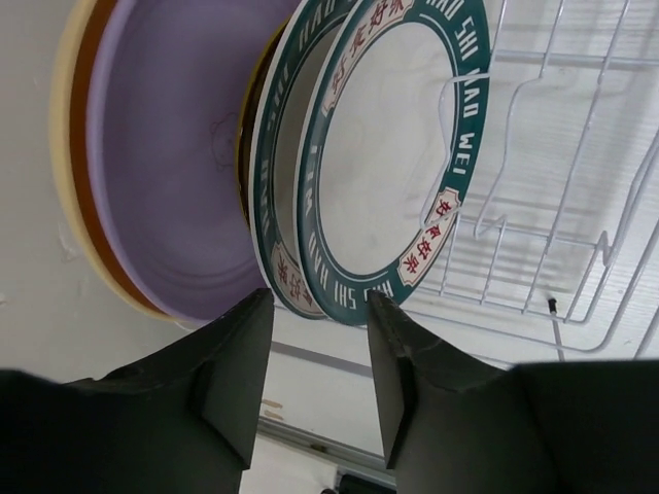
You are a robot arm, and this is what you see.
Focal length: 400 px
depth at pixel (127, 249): 159 millimeters
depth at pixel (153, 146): 175 millimeters
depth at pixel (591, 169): 266 millimeters
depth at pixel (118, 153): 151 millimeters
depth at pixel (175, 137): 187 millimeters
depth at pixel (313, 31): 145 millimeters
